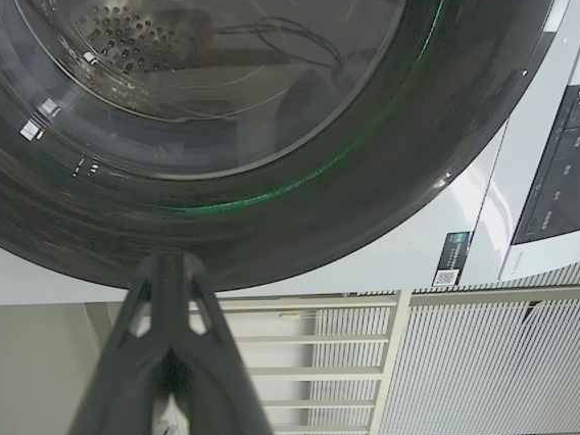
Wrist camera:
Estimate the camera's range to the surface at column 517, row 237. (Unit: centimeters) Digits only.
53.9
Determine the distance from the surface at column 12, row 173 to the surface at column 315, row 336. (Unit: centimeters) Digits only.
164.1
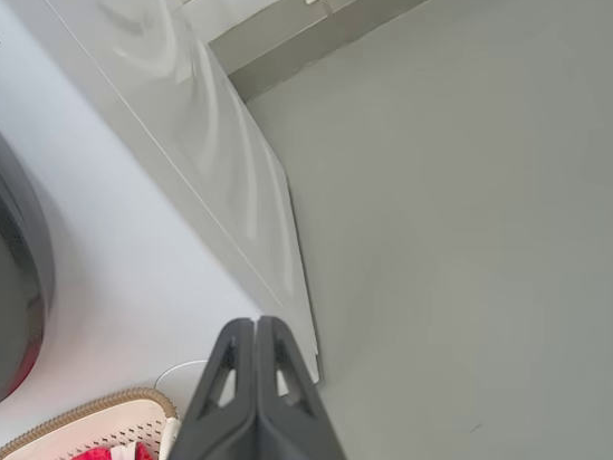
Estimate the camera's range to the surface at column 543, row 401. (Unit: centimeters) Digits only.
50.2
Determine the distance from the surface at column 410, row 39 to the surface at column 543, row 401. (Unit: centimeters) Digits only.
76.9
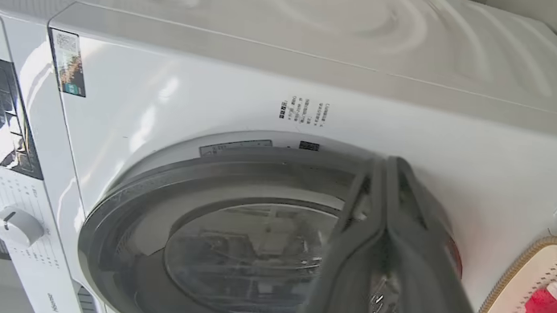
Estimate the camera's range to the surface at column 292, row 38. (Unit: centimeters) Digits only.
43.2
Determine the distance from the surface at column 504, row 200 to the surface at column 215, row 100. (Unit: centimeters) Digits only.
35.3
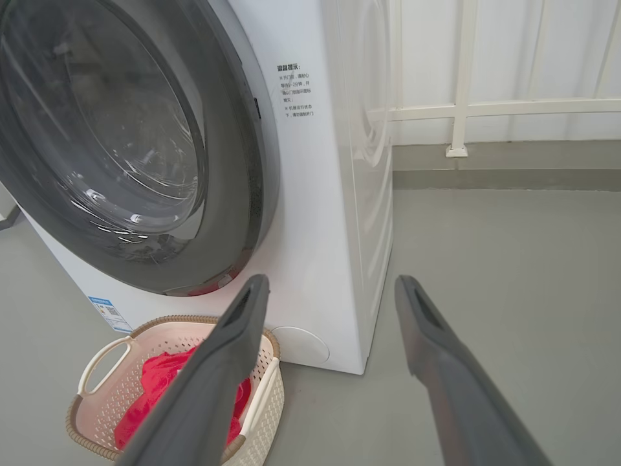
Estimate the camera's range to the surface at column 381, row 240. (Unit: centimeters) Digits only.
66.1
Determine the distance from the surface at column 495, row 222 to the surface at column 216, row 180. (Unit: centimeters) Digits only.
84.0
